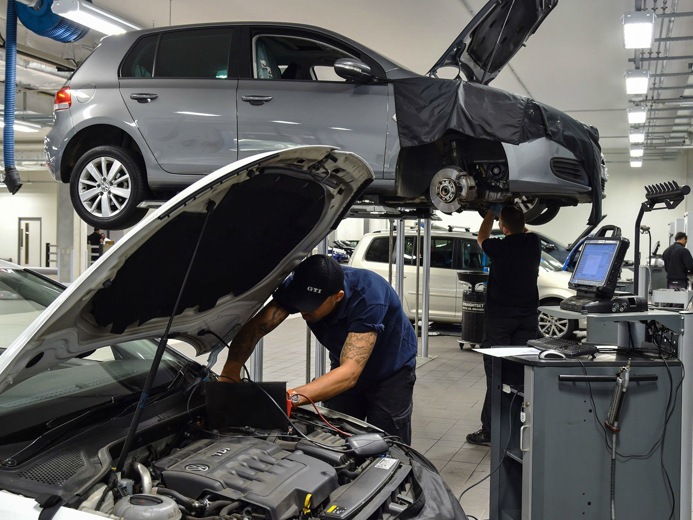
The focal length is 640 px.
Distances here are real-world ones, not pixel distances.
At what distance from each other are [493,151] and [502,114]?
27 centimetres

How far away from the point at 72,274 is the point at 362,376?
14750 mm

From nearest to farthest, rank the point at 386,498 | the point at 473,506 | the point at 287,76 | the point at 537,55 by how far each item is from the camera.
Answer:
the point at 386,498
the point at 473,506
the point at 287,76
the point at 537,55

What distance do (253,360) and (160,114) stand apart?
6.32ft

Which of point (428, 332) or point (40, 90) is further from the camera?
point (40, 90)

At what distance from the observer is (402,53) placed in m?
10.9

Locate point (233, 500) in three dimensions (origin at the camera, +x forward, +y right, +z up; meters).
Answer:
(1.73, -0.31, -0.65)

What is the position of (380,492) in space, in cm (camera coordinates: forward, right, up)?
(188, 10, -69)

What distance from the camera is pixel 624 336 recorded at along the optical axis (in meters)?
3.23

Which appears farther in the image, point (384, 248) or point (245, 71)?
point (384, 248)

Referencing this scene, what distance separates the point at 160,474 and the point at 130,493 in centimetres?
14

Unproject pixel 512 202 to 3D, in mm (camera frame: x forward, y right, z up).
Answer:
(4932, 1295, 444)

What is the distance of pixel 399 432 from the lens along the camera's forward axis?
127 inches

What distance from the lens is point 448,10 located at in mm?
8553

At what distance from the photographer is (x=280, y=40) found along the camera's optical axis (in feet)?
15.3

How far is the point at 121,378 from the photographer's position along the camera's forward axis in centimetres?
237

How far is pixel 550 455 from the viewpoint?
295 cm

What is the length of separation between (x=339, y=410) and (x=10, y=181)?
5.06m

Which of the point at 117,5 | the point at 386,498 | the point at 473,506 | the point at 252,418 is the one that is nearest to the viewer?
the point at 386,498

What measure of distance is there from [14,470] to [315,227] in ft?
4.35

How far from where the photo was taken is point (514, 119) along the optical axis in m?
4.27

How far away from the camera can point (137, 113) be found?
445cm

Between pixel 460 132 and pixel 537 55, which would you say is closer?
pixel 460 132
